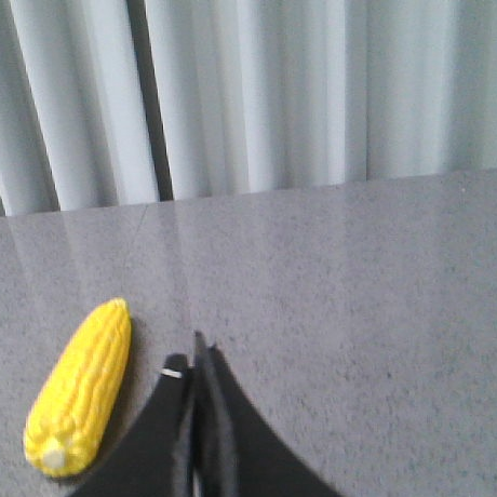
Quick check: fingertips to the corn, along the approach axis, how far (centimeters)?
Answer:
Roughly 19.4cm ahead of the tips.
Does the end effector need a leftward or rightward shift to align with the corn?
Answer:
It's left for the corn.
